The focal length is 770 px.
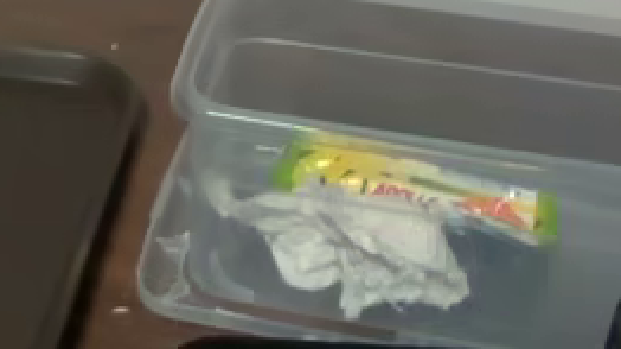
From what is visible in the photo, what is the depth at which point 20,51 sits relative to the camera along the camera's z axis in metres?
0.448

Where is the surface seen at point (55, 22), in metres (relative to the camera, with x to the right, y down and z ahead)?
(-0.178, -0.105, 0.514)

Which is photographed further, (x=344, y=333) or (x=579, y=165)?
(x=579, y=165)

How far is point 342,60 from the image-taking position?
367 mm

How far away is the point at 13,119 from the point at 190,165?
11.8 cm

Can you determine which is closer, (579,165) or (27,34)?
(579,165)

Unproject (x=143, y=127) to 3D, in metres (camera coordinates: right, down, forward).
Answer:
(-0.095, -0.027, 0.427)

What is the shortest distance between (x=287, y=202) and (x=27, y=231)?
0.398 feet

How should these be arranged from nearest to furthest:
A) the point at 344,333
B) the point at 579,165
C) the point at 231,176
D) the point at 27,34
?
the point at 344,333, the point at 231,176, the point at 579,165, the point at 27,34

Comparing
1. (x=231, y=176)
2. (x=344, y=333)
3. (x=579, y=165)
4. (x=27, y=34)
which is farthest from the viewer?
(x=27, y=34)

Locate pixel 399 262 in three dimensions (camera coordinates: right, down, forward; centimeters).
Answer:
(3.4, 3.4, 32.1)

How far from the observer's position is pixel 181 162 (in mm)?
393

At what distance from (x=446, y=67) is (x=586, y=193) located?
10.1 centimetres

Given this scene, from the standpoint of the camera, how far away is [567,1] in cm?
59.7

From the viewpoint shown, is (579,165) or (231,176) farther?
(579,165)

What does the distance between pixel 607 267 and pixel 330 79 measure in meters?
0.157

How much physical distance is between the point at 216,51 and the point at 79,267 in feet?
0.385

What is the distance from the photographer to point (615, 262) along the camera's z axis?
1.285 ft

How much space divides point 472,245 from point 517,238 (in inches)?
0.85

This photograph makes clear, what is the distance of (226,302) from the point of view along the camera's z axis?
0.332m

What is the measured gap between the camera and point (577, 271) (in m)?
0.380

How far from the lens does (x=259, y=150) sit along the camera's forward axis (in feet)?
1.157

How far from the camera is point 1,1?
1.734 ft
